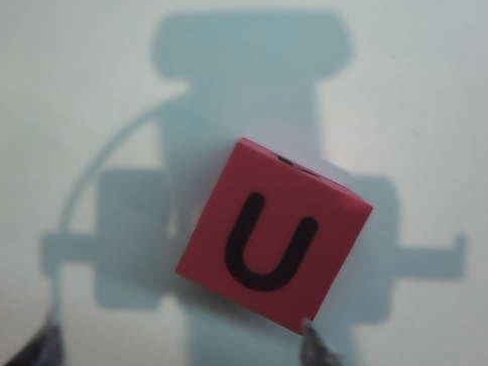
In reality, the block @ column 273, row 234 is 2.0 in wide.
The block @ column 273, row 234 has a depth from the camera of 6.2 in.
